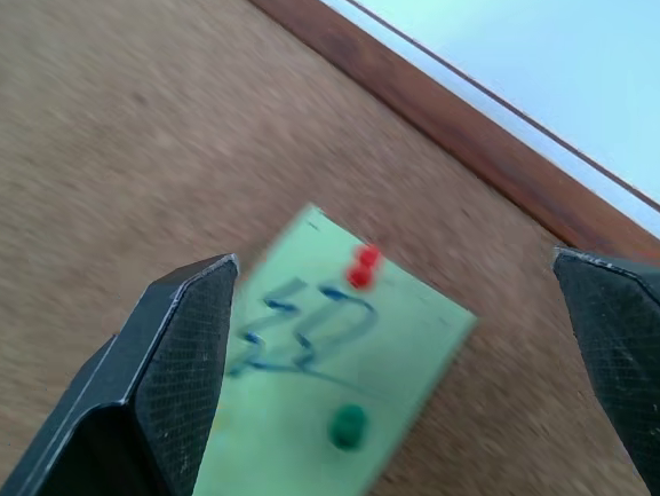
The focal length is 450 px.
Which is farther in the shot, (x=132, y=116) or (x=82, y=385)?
(x=132, y=116)

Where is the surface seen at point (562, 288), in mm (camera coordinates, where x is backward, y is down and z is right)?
(-97, 9, 50)

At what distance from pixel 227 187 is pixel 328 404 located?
0.230ft

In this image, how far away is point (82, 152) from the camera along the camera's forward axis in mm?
143

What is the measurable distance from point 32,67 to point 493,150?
0.533 ft

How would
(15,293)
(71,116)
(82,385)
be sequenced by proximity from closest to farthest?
(82,385) → (15,293) → (71,116)

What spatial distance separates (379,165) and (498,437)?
0.083m

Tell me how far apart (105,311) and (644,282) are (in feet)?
0.398

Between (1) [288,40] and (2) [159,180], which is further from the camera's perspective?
(1) [288,40]

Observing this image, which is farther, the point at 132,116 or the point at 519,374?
the point at 132,116

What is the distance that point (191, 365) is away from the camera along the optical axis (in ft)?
0.244

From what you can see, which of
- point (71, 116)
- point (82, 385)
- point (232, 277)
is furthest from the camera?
point (71, 116)

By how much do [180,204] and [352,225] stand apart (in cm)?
5.2

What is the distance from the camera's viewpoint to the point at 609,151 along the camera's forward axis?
0.152m

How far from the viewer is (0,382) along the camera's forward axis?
11.2 cm

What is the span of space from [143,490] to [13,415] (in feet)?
0.222

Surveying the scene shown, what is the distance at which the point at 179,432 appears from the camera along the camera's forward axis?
6.9 cm

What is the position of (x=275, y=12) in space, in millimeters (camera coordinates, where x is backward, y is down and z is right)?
(-170, -90, -21)

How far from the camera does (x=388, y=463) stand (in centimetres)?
10.5

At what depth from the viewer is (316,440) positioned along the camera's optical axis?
0.349 feet

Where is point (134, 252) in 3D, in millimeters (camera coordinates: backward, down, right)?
(-128, 1, -55)

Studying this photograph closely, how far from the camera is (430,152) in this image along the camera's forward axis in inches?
5.64

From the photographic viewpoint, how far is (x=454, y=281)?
124 mm
